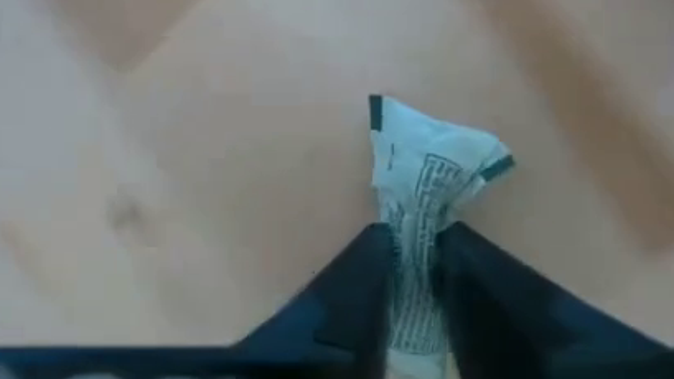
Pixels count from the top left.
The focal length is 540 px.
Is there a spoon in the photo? No, there isn't.
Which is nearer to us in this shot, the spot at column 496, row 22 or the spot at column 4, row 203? The spot at column 496, row 22.
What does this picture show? Dark gripper fingers are on either side of a crumpled, pale printed packet above a light wood-like surface.
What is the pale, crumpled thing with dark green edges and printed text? A small packet or wrapper.
